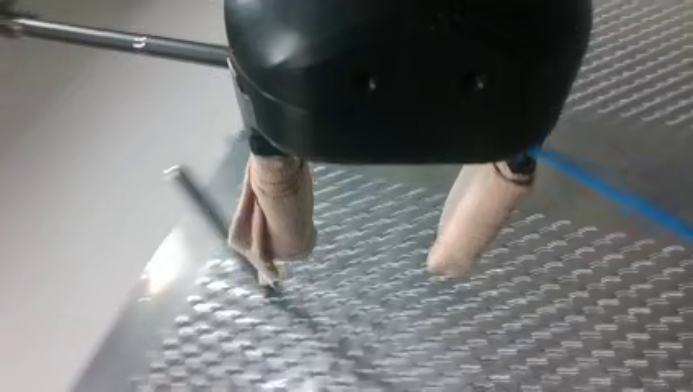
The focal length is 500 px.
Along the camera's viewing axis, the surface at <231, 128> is 55 cm out.
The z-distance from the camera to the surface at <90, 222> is 49 cm.
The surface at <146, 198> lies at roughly 50 cm from the camera.
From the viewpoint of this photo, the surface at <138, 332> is 41 cm away.
